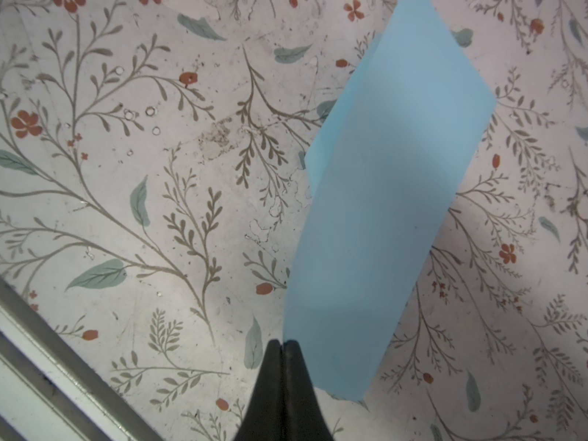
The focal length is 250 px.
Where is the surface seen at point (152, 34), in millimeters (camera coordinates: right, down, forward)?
(-88, -108, 147)

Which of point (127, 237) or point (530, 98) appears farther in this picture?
point (530, 98)

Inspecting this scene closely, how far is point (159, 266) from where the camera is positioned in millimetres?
147

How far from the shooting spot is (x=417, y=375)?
172mm

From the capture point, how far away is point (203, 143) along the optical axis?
15.1 cm

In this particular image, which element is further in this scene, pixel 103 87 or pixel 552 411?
pixel 552 411

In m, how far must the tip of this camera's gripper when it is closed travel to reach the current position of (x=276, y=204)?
0.086

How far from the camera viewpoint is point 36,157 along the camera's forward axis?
138mm

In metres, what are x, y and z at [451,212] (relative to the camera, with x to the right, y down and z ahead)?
(0.110, -0.005, 0.176)

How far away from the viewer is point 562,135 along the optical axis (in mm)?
190

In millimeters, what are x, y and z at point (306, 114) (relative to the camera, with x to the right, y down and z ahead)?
(8, -65, 161)

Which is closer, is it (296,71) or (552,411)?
(296,71)

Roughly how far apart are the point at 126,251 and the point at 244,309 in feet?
0.257

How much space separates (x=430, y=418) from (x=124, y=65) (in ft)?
0.960

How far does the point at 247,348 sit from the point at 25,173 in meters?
0.164

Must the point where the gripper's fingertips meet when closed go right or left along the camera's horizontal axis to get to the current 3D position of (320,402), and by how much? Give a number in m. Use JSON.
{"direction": "right", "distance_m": 0.021}

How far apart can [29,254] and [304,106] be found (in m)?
0.184

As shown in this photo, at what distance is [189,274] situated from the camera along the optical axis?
5.90 inches

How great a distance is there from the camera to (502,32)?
0.183 m

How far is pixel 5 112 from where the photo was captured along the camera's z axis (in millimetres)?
135

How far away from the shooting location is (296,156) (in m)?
0.160

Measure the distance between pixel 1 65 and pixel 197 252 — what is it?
0.498 feet

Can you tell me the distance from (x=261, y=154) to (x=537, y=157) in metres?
0.203

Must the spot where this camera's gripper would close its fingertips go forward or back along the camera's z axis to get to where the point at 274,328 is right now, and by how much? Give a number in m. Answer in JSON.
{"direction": "forward", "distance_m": 0.062}

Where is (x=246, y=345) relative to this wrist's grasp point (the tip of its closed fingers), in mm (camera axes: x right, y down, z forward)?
(-26, 25, 60)
